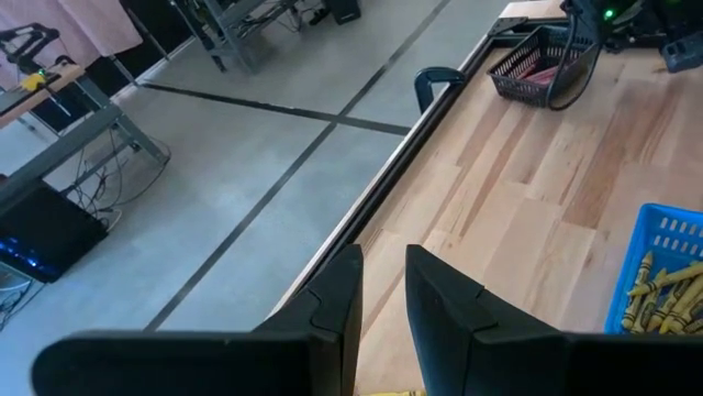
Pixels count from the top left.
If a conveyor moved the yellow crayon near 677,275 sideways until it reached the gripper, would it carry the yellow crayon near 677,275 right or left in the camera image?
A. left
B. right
A
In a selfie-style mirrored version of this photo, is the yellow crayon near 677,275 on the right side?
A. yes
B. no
B
